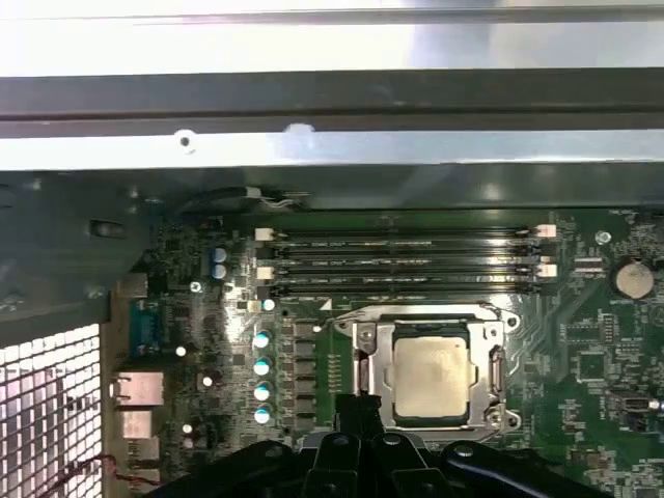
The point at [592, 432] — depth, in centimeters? Around 22.8 cm
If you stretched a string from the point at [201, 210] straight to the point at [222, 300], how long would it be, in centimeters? Around 5.1 cm
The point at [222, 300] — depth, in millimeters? Around 231 mm
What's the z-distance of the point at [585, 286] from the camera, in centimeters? Around 22.8 cm
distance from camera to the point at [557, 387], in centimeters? Around 22.8 cm
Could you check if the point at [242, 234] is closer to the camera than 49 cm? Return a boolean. True
